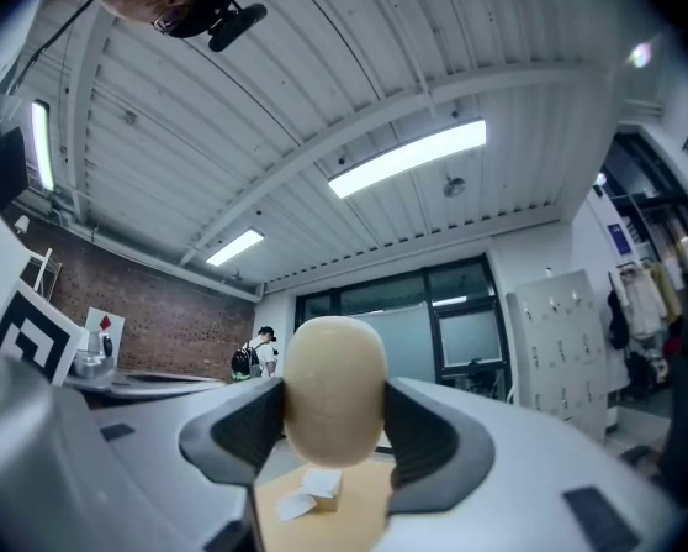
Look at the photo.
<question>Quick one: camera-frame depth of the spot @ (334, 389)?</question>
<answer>Roughly 0.08 m</answer>
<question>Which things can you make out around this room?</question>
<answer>Gripper, pale rounded object, ceiling lights, windows, hanging clothes, person, black-and-white marker</answer>
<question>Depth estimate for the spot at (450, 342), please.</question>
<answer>Roughly 2.22 m</answer>
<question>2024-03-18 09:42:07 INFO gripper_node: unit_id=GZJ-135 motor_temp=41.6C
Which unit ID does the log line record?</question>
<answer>GZJ-135</answer>
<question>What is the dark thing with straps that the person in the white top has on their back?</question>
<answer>A backpack</answer>
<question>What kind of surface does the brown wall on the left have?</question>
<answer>Exposed brick</answer>
